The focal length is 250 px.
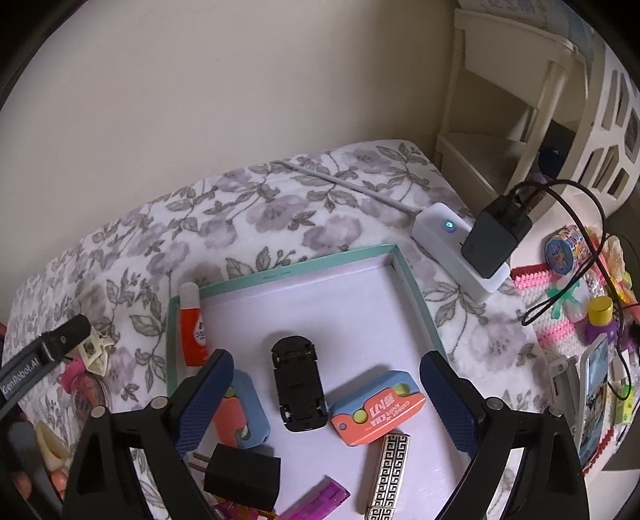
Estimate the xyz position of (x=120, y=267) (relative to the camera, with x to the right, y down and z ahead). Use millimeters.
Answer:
(-301, -21, 269)

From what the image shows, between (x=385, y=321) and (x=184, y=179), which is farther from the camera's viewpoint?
(x=184, y=179)

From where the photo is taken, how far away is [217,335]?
214 mm

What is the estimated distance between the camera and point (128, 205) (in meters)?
0.33

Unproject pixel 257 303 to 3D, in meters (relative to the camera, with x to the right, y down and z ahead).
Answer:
(-0.064, 0.020, 0.228)

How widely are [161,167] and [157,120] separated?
0.08 metres

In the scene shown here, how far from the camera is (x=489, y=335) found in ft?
0.65

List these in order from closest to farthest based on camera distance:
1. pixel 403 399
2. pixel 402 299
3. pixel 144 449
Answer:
1. pixel 144 449
2. pixel 403 399
3. pixel 402 299

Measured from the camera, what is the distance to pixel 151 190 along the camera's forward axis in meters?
0.33

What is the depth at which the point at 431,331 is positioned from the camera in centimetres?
18.4

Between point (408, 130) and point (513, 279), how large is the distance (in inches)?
12.47

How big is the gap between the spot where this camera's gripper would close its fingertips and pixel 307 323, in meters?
0.09

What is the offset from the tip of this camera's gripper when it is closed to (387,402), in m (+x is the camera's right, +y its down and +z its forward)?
(0.044, 0.050, 0.029)

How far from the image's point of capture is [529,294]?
22.3 cm

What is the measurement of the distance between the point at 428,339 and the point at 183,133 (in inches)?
16.61

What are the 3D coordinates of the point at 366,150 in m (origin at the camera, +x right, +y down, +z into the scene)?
(0.066, -0.208, 0.348)

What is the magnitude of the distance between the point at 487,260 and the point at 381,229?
0.12 meters

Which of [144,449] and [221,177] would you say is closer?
[144,449]

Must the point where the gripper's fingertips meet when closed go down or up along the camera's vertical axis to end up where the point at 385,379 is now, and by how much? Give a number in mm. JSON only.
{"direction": "down", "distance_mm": 36}

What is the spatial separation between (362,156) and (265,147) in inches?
6.11

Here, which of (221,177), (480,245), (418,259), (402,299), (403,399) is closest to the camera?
(403,399)

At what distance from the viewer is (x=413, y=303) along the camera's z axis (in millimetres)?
208

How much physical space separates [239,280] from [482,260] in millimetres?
220

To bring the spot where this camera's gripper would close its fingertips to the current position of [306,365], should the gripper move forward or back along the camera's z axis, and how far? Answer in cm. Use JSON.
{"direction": "forward", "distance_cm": 4.5}

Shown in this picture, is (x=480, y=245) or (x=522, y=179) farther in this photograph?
(x=522, y=179)

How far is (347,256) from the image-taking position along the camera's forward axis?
0.22m

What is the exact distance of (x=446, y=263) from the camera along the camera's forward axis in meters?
0.23
